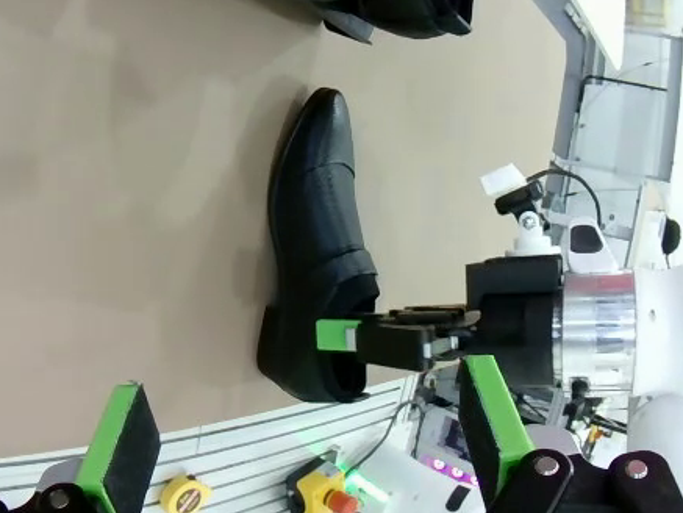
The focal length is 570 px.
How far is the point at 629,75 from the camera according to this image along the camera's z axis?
3.616 metres

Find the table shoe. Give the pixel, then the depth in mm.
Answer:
[318,240], 463 mm

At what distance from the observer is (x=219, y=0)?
1.273 feet

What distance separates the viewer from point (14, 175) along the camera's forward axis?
305mm

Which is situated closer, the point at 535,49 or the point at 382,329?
the point at 382,329

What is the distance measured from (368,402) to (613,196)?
10.589 feet

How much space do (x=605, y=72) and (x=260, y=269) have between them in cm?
405.7

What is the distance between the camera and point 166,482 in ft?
2.151

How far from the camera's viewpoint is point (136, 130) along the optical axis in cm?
36.5

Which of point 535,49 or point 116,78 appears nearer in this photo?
point 116,78

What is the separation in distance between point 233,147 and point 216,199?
0.043m

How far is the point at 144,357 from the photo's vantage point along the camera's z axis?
1.373 feet

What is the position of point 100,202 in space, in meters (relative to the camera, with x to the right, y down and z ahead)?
(-0.162, -0.035, 0.358)

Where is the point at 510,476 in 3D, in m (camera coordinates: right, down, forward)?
(0.032, 0.042, 0.099)

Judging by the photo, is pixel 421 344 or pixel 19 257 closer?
pixel 19 257

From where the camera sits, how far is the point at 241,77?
1.392ft

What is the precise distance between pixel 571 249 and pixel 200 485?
21.21 inches

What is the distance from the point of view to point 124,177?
367mm
